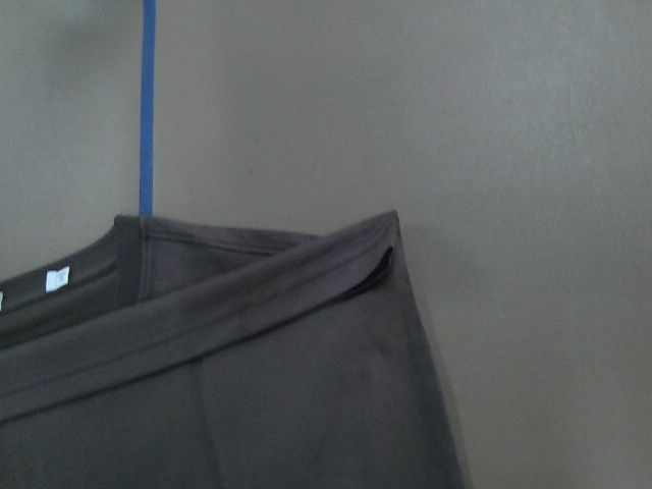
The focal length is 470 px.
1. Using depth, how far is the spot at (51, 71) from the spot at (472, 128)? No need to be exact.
approximately 12 inches
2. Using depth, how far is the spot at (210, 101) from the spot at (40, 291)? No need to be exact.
approximately 7 inches
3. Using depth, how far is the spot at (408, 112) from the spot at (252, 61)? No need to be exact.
approximately 4 inches
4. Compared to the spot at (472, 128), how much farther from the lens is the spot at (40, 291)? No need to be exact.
approximately 2 inches
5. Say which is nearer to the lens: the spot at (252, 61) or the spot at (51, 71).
the spot at (252, 61)
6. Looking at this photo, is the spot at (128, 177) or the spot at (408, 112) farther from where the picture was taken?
the spot at (128, 177)
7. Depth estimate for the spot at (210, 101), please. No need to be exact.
approximately 12 inches
